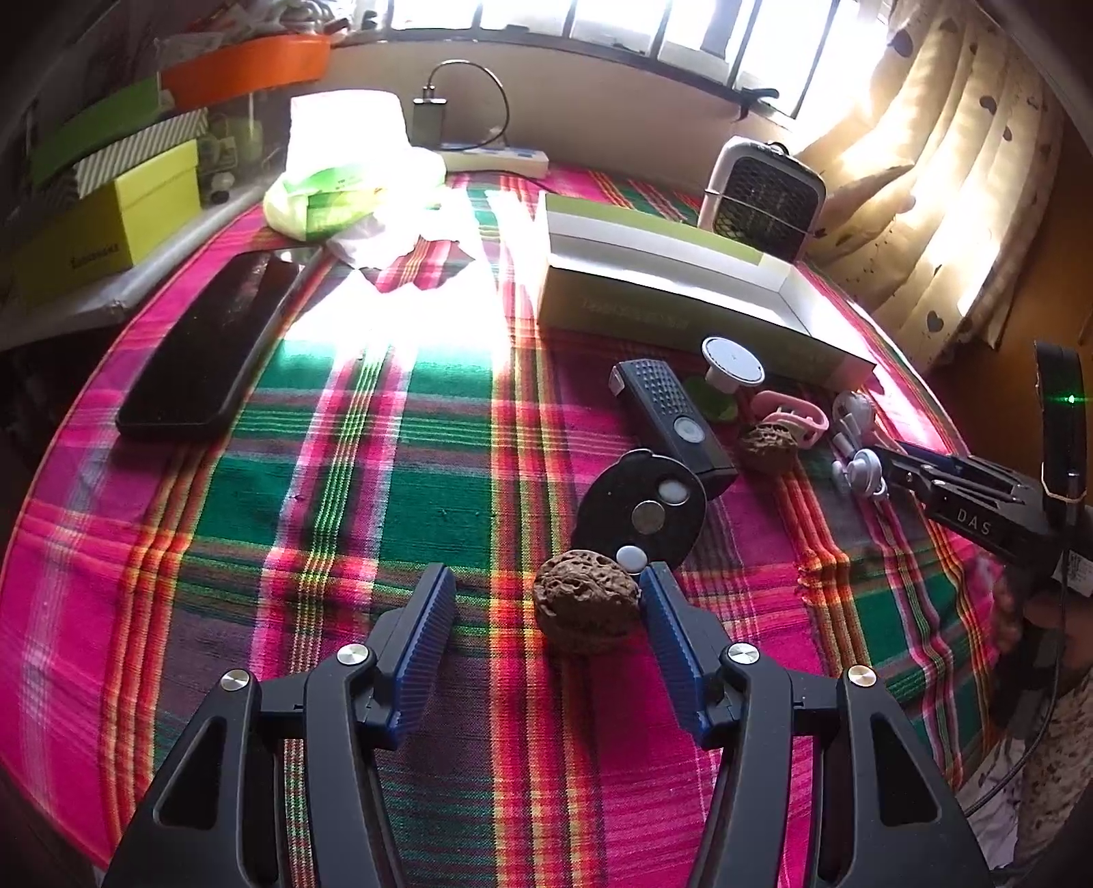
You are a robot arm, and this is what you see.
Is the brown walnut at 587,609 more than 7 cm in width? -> No
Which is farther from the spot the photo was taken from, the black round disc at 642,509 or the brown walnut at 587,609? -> The black round disc
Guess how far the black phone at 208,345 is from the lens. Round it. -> 15 cm
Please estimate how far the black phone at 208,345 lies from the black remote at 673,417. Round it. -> 22 cm
